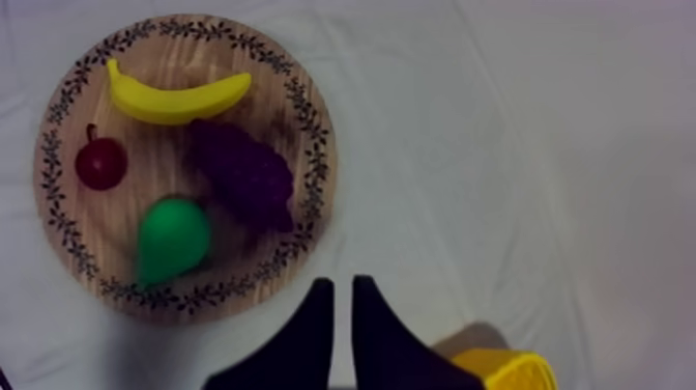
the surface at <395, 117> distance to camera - 440mm
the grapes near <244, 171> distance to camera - 329mm
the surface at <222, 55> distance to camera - 369mm
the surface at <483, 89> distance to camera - 493mm
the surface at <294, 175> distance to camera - 386mm
